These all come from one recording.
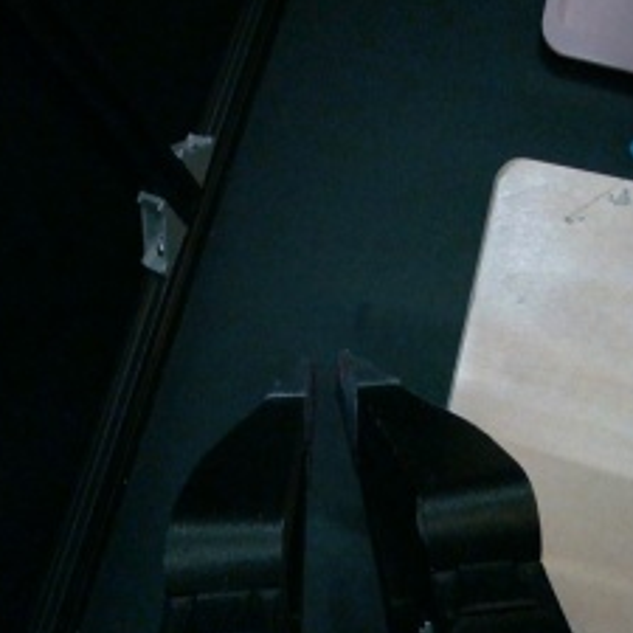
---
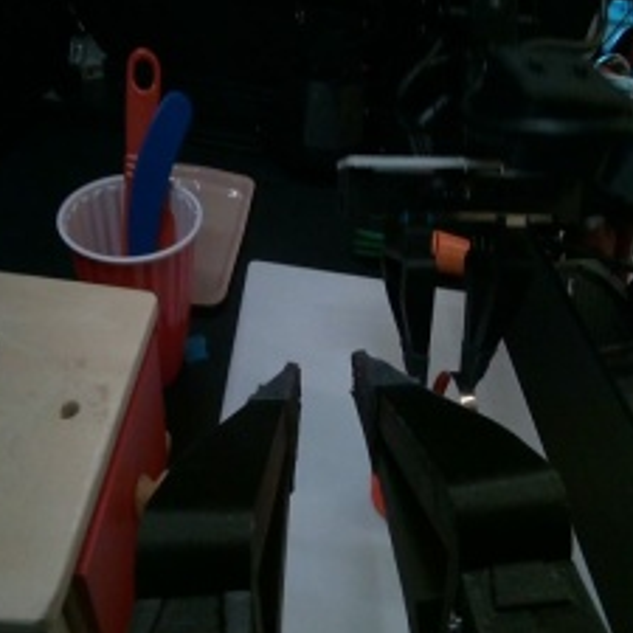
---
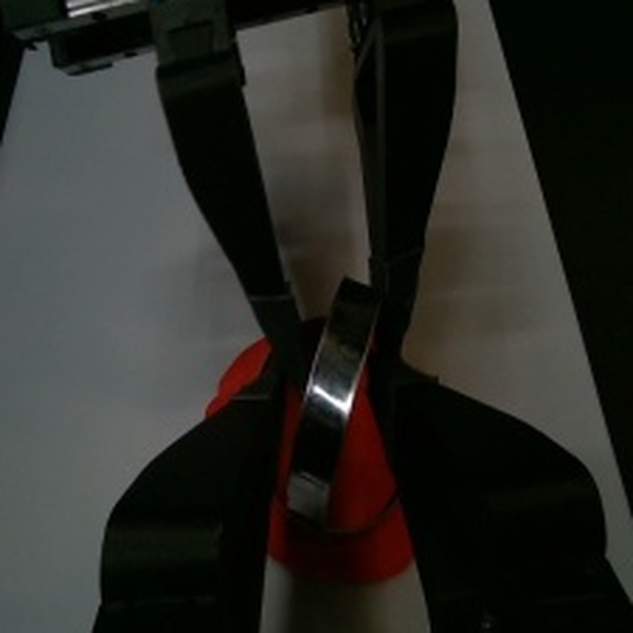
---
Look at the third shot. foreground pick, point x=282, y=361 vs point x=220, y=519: Point x=220, y=519
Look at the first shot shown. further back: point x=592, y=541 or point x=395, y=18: Point x=395, y=18
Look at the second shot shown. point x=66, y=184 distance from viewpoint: 0.542 metres
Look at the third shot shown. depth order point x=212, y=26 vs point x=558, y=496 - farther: Point x=212, y=26
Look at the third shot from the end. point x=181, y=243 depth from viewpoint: 0.307 metres
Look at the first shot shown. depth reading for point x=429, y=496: 0.073 metres
